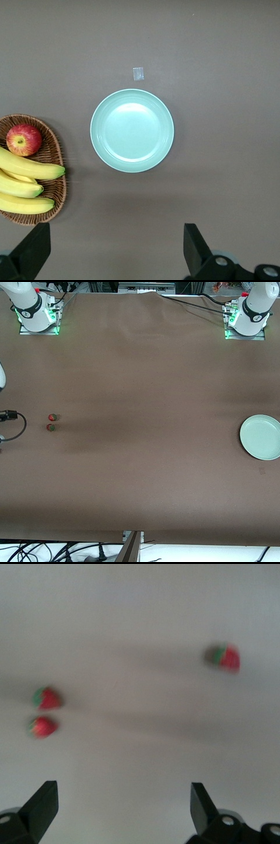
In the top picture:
The arm's lateral step to align the jaws with the wicker basket at (54, 157) is 7 inches left.
From the lens, the wicker basket at (54, 157) is about 22 inches away.
The distance from the fingertips to the mint-green plate at (132, 130) is 16 inches.
